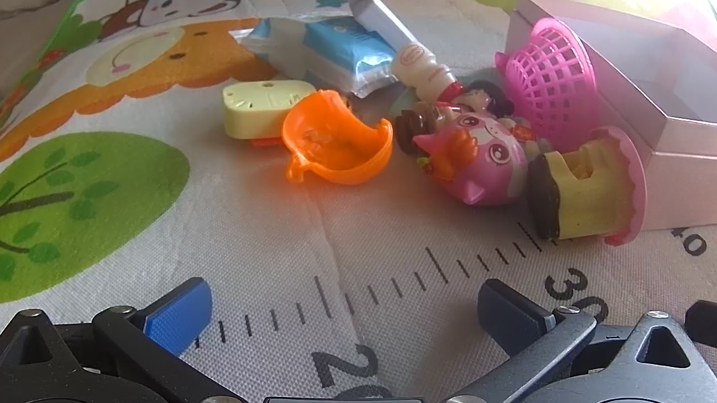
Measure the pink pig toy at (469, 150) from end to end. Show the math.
Actual span: about 4.3 cm
Edges: (455, 120), (494, 205)
Span in the image = sqrt((494 - 455)^2 + (205 - 120)^2) = 94 px
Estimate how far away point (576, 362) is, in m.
0.08
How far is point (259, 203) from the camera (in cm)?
19.8
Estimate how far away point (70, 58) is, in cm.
45.2
